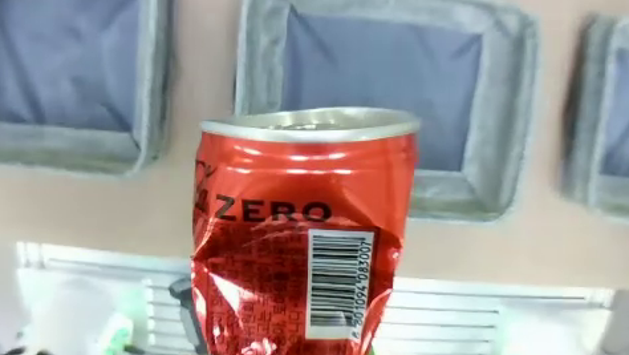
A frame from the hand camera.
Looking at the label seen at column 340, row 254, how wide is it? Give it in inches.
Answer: 0.5 inches
